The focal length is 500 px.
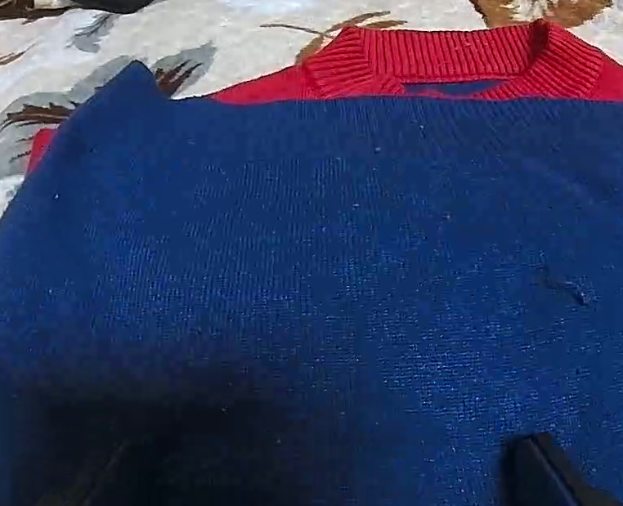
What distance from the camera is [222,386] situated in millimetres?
112

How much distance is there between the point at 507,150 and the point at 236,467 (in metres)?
0.139

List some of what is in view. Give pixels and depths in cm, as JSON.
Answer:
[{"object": "small blue knit sweater", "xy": [408, 263], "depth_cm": 13.1}, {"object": "red collar", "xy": [457, 59], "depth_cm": 23.5}]

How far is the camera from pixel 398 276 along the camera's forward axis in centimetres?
12.8

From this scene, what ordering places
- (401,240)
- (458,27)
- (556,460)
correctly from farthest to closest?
(458,27) → (401,240) → (556,460)

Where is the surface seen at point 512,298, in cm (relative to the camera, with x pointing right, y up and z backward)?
(5.2, -1.1, -12.1)

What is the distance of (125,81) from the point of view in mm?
195

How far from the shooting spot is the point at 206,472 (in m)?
0.100

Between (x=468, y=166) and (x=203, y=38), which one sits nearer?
(x=468, y=166)

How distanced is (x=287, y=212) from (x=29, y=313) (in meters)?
0.079

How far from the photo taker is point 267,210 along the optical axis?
0.148 meters

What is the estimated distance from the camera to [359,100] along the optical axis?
0.203m

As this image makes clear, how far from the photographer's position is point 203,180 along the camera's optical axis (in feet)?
0.525

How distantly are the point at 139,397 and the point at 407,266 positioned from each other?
7.5 centimetres

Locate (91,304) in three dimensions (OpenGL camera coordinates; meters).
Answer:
(-0.059, -0.013, -0.126)

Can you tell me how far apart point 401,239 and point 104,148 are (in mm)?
112

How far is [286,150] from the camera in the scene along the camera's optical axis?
17.2 centimetres

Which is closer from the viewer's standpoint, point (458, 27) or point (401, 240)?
point (401, 240)
